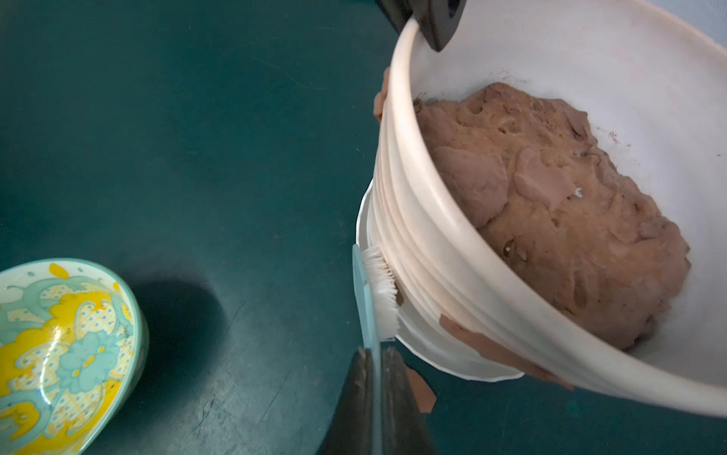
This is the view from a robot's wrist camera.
Question: delta depth the surface at (122, 366) vs the surface at (568, 218)?
Answer: 1.0 inches

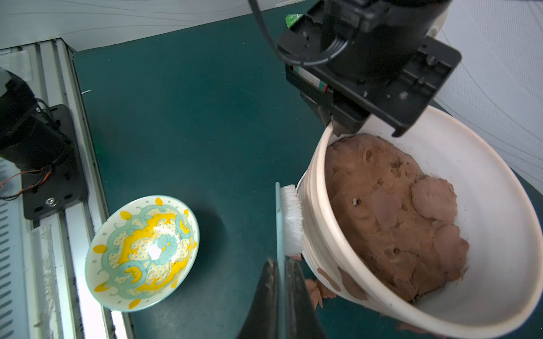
Question: delta depth the surface at (482, 120) vs the surface at (235, 171)?
Answer: 3.0 inches

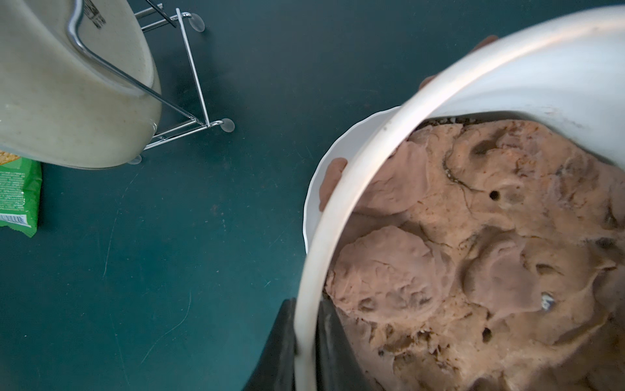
Question: delta depth the surface at (555, 183) vs the surface at (320, 284)?
Answer: 1.6 inches

